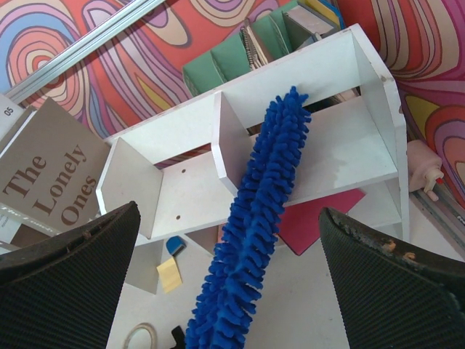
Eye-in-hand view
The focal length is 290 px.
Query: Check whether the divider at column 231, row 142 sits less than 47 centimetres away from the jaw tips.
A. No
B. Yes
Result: B.
